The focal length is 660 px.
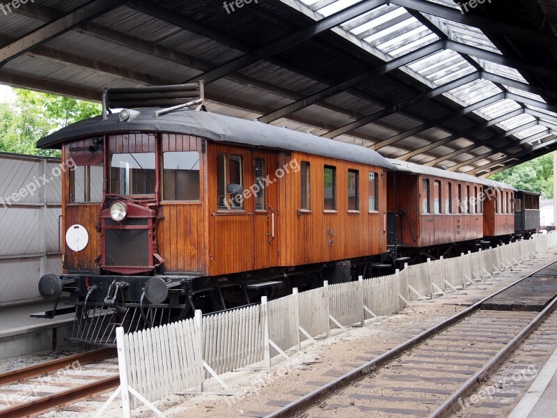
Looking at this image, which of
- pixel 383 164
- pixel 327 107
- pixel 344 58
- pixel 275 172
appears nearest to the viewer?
pixel 275 172

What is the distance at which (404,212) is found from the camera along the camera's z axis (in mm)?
20969

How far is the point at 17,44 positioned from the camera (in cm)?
1311

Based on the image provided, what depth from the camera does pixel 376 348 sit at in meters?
10.6

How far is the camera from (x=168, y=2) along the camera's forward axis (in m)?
14.2

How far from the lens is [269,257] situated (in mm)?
11750

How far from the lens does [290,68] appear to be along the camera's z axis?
20.3 meters

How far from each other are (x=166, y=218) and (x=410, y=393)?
4.41 meters

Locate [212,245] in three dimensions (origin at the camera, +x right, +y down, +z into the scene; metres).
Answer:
(-0.99, 0.55, 9.89)

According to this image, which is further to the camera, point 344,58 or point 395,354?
point 344,58

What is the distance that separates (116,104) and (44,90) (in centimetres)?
608

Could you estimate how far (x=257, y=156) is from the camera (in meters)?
11.3

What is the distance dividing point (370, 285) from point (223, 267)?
417 cm

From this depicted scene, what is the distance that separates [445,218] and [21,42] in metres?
15.7

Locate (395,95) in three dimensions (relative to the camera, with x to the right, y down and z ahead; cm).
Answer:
(478, -461, 2686)

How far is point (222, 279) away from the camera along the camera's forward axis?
10461mm

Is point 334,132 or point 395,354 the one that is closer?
point 395,354

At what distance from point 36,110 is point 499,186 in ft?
119

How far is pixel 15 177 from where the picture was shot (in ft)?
43.2

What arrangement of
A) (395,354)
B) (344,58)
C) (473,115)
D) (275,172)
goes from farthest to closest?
1. (473,115)
2. (344,58)
3. (275,172)
4. (395,354)

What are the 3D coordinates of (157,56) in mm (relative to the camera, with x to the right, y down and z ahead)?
(-3027, -3790, 16438)

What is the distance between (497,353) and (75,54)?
11.4 m

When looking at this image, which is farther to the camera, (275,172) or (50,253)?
(50,253)
